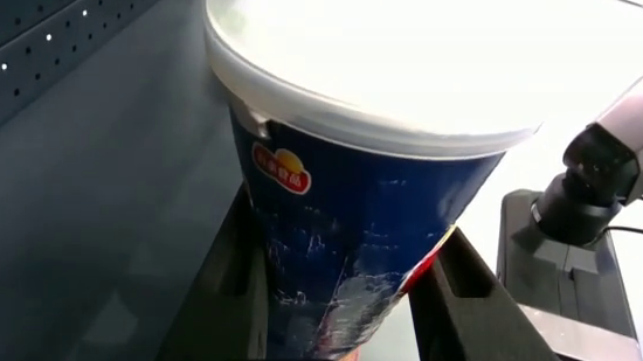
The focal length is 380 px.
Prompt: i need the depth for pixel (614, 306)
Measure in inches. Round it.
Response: about 19 inches

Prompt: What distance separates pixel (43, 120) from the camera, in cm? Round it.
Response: about 30 centimeters

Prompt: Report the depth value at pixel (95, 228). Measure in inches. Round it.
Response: about 10 inches

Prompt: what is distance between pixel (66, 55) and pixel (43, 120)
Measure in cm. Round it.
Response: about 7 centimeters

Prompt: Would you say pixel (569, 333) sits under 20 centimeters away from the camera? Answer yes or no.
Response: no

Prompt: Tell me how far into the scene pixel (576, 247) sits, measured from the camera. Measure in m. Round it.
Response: about 0.52 meters

